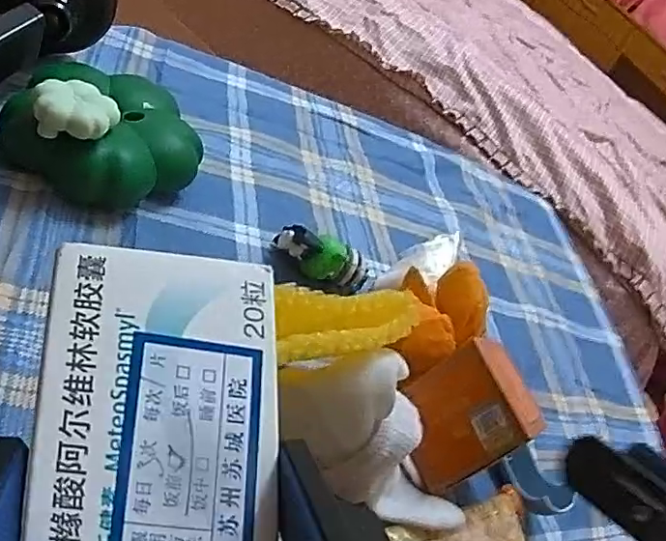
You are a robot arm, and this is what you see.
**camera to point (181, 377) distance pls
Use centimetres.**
11.3

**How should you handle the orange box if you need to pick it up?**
Grip it gently on two opposite sides so that it doesn't get crushed.

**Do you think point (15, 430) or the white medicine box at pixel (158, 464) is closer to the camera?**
white medicine box at pixel (158, 464)

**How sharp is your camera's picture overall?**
Somewhat soft and grainy

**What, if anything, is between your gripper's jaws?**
A white box with Chinese writing and a blue-bordered label is between my dark jaws.

